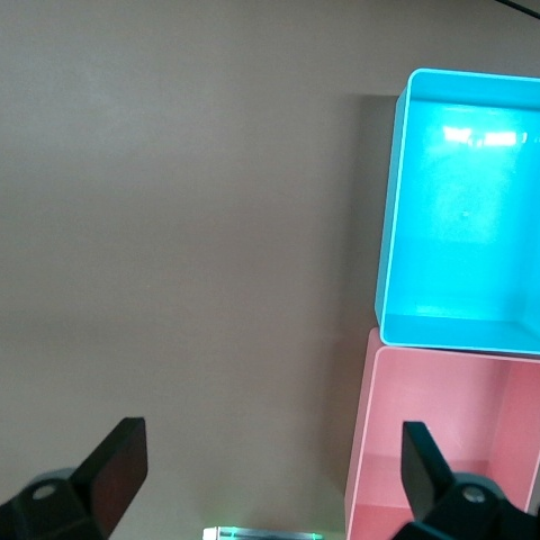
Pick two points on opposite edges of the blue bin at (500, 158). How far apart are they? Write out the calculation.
Actual size ≈ 32.5 cm
Edges: (481, 350), (511, 77)
Size in pixels = sqrt((511 - 481)^2 + (350 - 77)^2) = 275 px
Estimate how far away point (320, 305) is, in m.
0.627
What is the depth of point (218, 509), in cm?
69.7
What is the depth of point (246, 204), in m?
0.596
